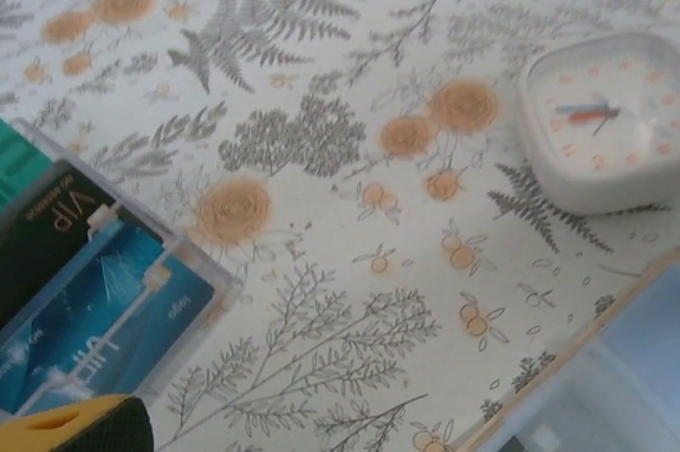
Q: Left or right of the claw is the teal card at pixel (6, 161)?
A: left
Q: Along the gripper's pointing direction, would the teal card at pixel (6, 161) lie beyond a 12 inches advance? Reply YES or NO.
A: NO
